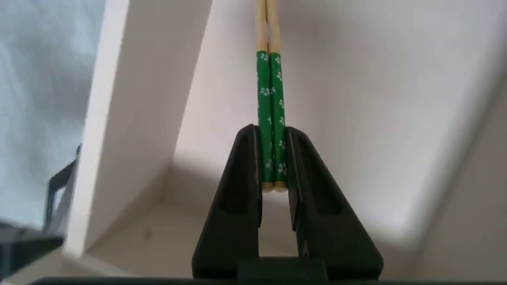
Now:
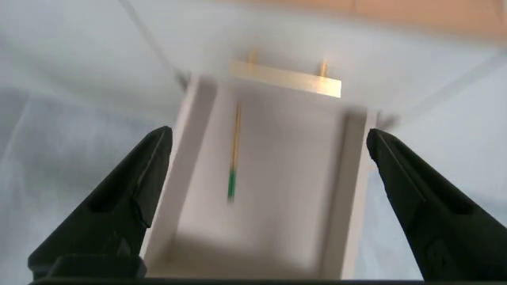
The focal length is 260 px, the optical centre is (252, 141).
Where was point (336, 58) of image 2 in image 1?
out of view
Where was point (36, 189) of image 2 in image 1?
[25, 72]
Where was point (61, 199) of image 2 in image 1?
[55, 87]
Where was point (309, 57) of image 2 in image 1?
out of view
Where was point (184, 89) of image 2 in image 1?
out of view
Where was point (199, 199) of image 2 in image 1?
[207, 98]
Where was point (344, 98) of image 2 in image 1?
out of view
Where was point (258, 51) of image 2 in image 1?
out of view
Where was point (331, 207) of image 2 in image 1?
[474, 130]
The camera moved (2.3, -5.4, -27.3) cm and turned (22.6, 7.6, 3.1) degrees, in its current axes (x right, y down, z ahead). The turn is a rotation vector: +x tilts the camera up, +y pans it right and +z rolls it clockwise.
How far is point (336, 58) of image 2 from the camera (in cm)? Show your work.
Same point in image 1: out of view, so can't triangulate
Depth ~ 28.4 cm
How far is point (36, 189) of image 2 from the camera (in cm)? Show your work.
Same point in image 1: (25, 72)
Lens distortion: small
With the camera's turn undone = (25, 72) rotated by (-22.6, -7.6, -3.1) degrees = (-40, 189)
Parallax in x = -40 - 36 = -76 px
Pixels from centre = -40 - 252 = -292 px
Depth = (focal length * move right - pixels from centre * move ahead) / parallax = (260 * 2.3 - (-292) * (-27.3)) / (-76) = (598 - 7971.6) / (-76) = -7373.6 / (-76) = 97.0 cm
